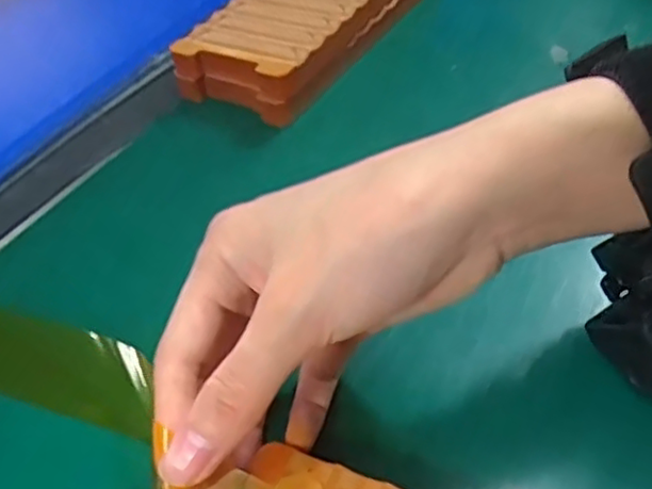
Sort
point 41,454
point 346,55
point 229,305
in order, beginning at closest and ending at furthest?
point 229,305
point 41,454
point 346,55

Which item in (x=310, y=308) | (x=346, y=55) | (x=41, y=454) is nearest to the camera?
(x=310, y=308)

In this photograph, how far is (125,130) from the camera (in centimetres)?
37.0

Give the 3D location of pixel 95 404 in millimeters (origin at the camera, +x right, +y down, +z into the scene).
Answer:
(-80, 56, 255)

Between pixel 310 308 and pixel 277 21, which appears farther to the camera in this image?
pixel 277 21

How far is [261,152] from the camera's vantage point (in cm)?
35.2

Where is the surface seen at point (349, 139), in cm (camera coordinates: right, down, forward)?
(1.2, -5.4, 35.9)

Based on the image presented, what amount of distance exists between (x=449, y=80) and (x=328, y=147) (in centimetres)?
7.7

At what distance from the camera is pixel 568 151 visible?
17.4cm

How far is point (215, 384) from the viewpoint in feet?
0.595

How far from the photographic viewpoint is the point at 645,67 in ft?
0.589

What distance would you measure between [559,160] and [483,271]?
0.119 ft

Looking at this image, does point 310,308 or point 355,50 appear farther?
point 355,50

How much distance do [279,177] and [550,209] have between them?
0.594 ft

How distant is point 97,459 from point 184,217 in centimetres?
12.2

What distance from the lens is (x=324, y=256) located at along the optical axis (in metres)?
0.172

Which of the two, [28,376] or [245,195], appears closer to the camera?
[28,376]

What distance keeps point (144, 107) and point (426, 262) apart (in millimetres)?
259

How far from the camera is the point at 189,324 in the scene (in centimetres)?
19.6

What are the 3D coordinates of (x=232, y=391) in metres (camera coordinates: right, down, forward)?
(-0.023, 0.037, 0.179)

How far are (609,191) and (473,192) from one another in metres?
0.041

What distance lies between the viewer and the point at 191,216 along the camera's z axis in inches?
12.94

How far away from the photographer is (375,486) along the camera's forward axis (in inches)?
8.02
